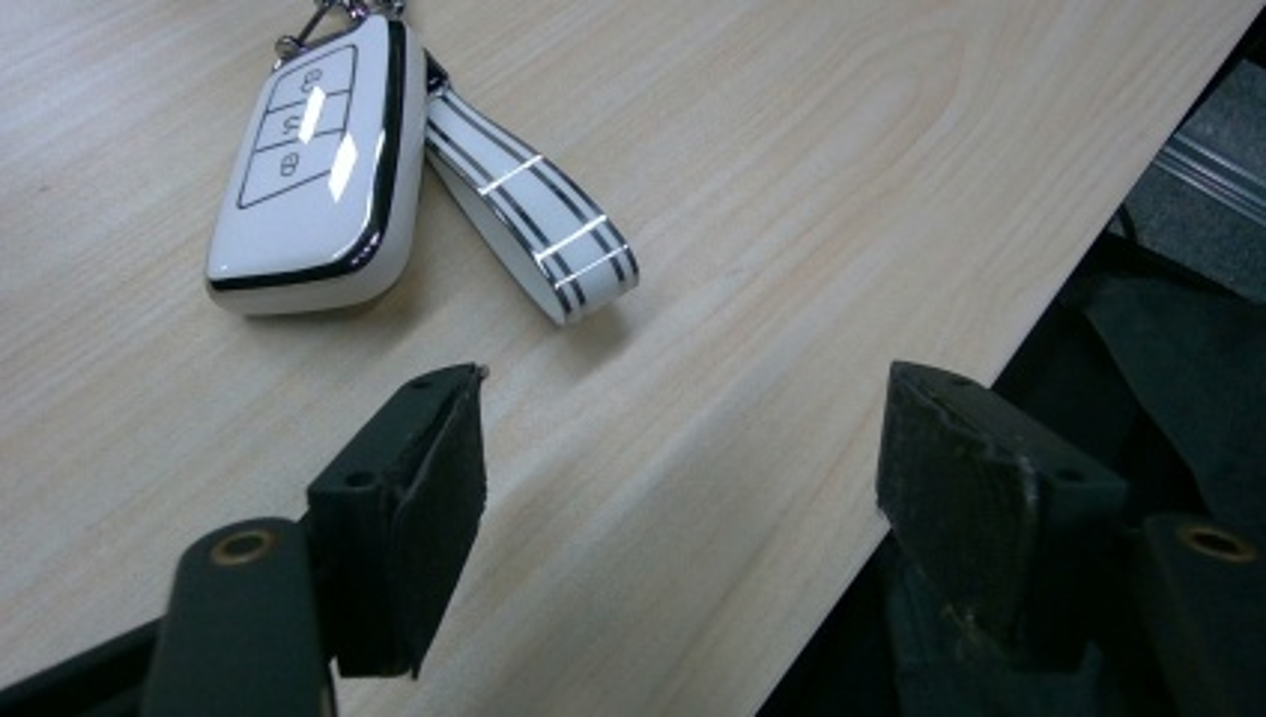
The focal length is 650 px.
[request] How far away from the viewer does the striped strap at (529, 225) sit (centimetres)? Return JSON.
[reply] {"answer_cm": 12.5}
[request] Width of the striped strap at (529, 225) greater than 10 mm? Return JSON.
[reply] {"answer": true}
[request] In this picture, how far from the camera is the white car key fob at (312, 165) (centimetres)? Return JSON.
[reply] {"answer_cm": 12.5}
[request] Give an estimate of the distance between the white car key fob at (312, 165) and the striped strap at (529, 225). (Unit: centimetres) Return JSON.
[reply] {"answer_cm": 4.4}
